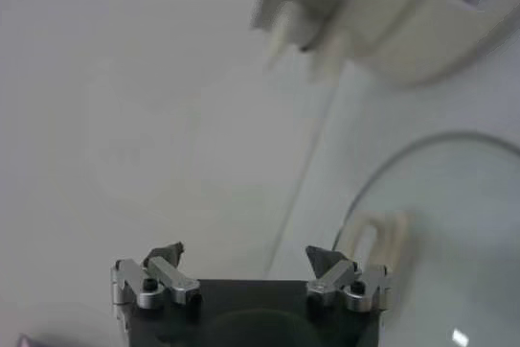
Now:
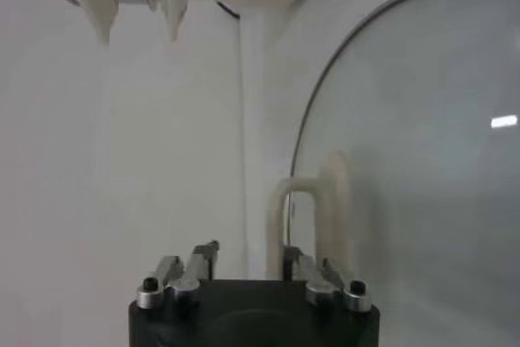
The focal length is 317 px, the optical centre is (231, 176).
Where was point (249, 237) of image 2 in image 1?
[287, 228]
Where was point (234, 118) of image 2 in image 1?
[310, 130]
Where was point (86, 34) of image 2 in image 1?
[220, 20]
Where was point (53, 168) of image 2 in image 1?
[159, 118]
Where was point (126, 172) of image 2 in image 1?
[212, 142]
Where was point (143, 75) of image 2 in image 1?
[252, 69]
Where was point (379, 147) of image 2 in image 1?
[425, 211]
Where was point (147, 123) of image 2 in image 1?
[242, 109]
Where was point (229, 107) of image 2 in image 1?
[310, 120]
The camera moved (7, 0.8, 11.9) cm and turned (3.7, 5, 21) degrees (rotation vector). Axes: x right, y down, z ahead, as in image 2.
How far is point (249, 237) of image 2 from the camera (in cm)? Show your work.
In image 1: (287, 228)
Lens distortion: small
With the camera's turn undone = (287, 228) rotated by (-3.7, -5, -21) degrees = (278, 229)
Parallax in x = 278 - 249 = 29 px
Pixels from centre = 278 - 231 = 47 px
Depth = (focal length × move right - pixels from centre × move ahead) / parallax = (317 × 7 - 47 × 11.9) / 29 = (2219 - 559.3) / 29 = 1659.7 / 29 = 57.2 cm
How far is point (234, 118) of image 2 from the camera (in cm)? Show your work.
In image 1: (310, 130)
Lens distortion: small
With the camera's turn undone = (310, 130) rotated by (-3.7, -5, -21) degrees = (264, 131)
Parallax in x = 264 - 234 = 30 px
Pixels from centre = 264 - 231 = 33 px
Depth = (focal length × move right - pixels from centre × move ahead) / parallax = (317 × 7 - 33 × 11.9) / 30 = (2219 - 392.7) / 30 = 1826.3 / 30 = 60.9 cm
